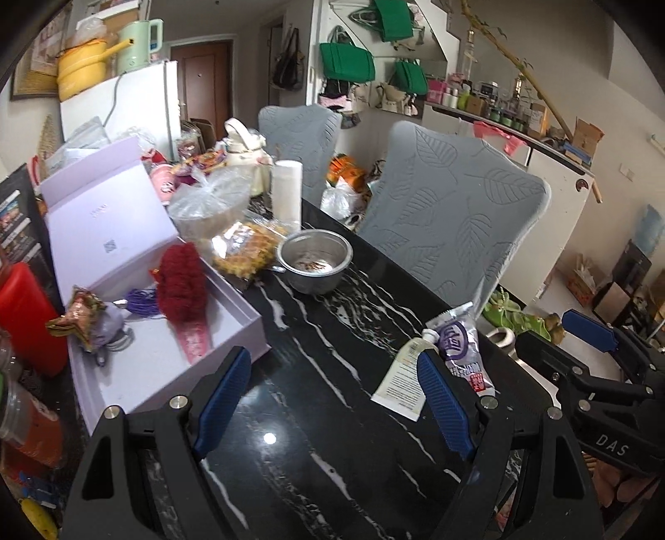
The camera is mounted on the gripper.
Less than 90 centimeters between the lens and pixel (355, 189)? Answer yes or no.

No.

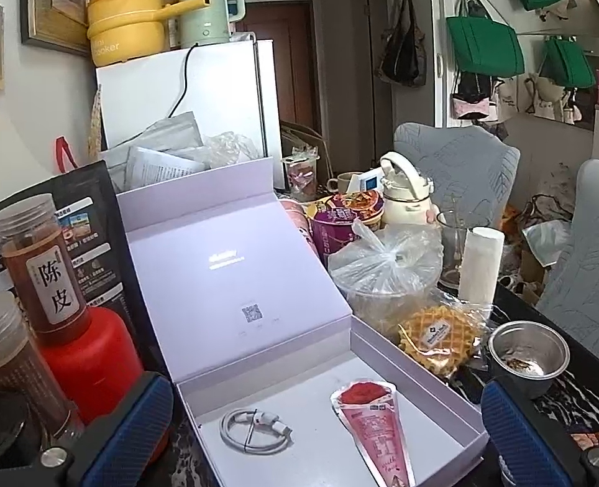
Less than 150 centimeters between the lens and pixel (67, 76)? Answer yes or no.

Yes.

